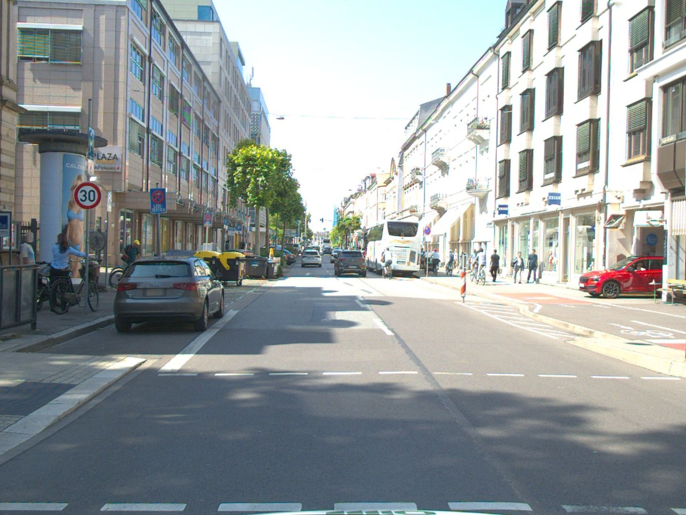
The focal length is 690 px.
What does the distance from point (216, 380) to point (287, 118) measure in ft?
114

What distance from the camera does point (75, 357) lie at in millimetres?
9762

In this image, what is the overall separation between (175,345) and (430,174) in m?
62.3

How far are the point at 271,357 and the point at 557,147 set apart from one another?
31.5 metres

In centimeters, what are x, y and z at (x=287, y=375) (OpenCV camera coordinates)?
(-70, 141, 872)

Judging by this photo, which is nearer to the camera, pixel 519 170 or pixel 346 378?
pixel 346 378

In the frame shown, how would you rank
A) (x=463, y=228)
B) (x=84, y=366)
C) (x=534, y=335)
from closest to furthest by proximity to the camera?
(x=84, y=366) → (x=534, y=335) → (x=463, y=228)

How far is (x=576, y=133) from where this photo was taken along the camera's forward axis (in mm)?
32679

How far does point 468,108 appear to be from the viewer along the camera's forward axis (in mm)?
55509

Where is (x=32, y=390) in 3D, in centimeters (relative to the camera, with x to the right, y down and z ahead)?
(-336, 137, 752)

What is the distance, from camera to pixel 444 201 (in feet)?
211

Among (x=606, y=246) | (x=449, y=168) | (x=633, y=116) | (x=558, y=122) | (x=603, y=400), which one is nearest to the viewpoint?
(x=603, y=400)

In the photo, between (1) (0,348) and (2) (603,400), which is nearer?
(2) (603,400)

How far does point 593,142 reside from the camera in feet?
109

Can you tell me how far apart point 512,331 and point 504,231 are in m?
30.6

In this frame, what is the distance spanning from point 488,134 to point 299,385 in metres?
42.9

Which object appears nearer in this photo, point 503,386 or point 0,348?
point 503,386

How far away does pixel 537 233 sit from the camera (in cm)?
3726

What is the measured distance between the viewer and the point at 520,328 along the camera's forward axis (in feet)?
50.4

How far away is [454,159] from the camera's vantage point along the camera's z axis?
6024 cm

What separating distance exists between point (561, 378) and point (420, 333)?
4870mm

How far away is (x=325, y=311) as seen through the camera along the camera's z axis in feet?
58.7

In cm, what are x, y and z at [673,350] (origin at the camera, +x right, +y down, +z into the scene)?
(539, 144, 1129)
